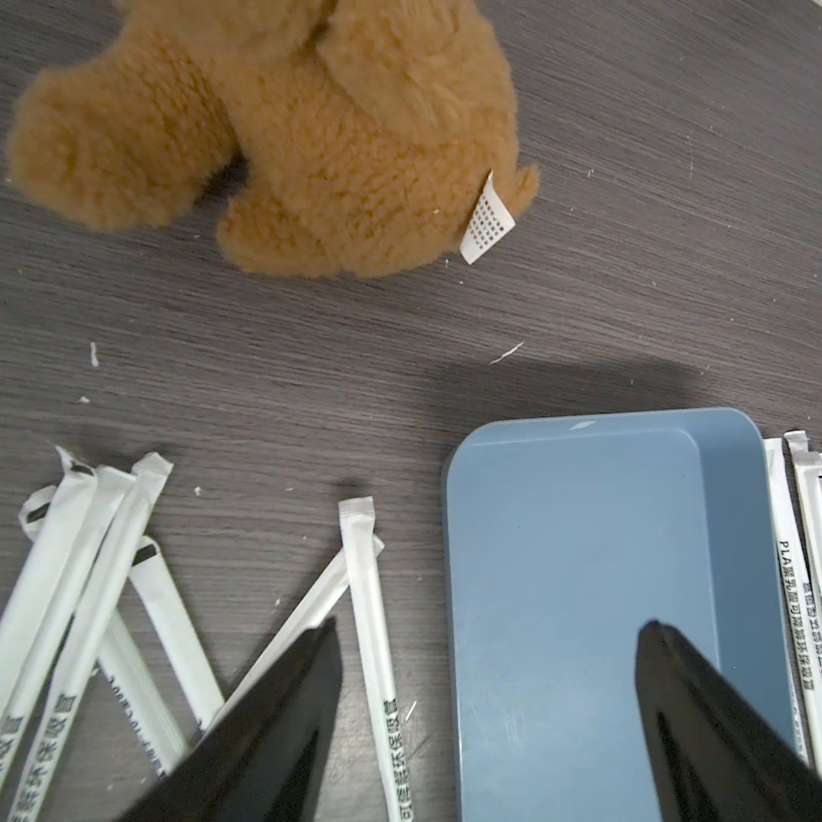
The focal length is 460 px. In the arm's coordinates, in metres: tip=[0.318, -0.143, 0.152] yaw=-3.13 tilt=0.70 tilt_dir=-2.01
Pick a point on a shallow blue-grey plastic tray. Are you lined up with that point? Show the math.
Shallow blue-grey plastic tray: pixel (607, 518)
Going straight down, the gripper lands at: (379, 555)
Error right in the picture ~ 0.127 m
Error up in the picture ~ 0.012 m
Picture right, in the arm's axes = (cos(yaw), sin(yaw)) = (cos(-3.13), sin(-3.13)) = (-1.000, -0.012)
Picture up, in the arm's axes = (-sin(yaw), cos(yaw)) = (0.012, -1.000)
Move = error right * picture right + error up * picture up = 0.127 * (-1.000, -0.012) + 0.012 * (0.012, -1.000) = (-0.127, -0.014) m
New position = tip + move = (0.318, -0.143) + (-0.127, -0.014) = (0.191, -0.157) m
Distance to move = sqrt((-0.127)**2 + (-0.014)**2) = 0.128 m
Lined up (within 0.02 m)? 0.128 >= 0.02, so no
